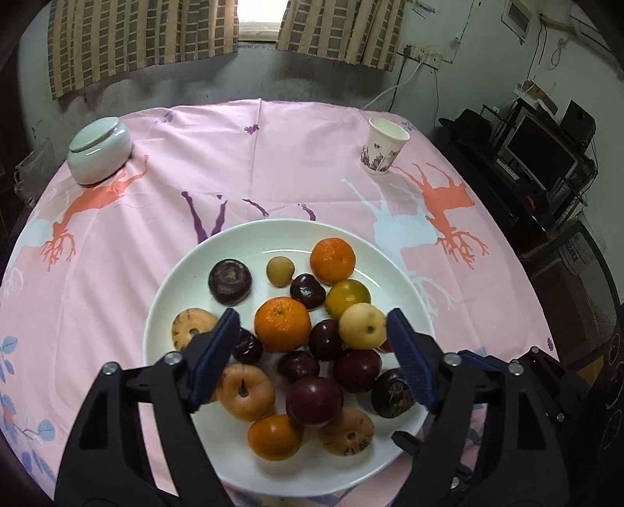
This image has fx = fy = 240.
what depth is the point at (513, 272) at 29.5 cm.
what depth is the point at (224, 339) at 9.0 cm.
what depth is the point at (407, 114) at 101.0 cm.
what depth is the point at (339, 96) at 92.2 cm.
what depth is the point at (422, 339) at 8.8 cm.
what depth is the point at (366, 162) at 37.8 cm.
